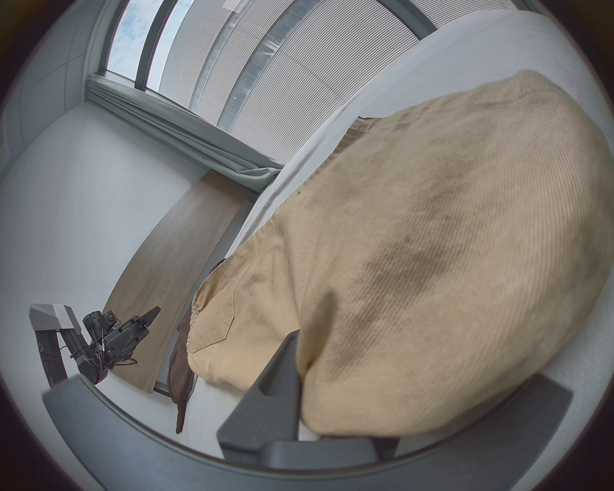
Please report the distance between the lens and pixel (185,267).
(A) 804 mm (B) 1336 mm
(A) 804 mm

Would pixel (286,210) be farther from the viewpoint than pixel (299,256)?
(A) Yes (B) No
(A) Yes

Which of pixel (213,151) and pixel (287,185) is at the greater distance from the camera?
(A) pixel (213,151) (B) pixel (287,185)
(A) pixel (213,151)

